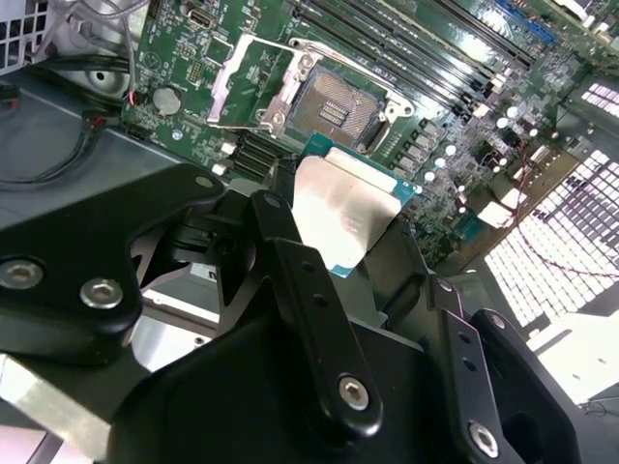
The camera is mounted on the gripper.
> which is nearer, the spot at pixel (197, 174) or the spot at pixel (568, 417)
The spot at pixel (568, 417).
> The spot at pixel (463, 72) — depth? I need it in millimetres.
265 mm.
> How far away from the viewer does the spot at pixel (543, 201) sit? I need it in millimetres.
285 mm.
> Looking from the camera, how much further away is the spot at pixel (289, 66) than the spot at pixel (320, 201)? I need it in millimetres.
118 mm.
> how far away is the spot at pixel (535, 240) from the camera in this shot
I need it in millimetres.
279 mm.
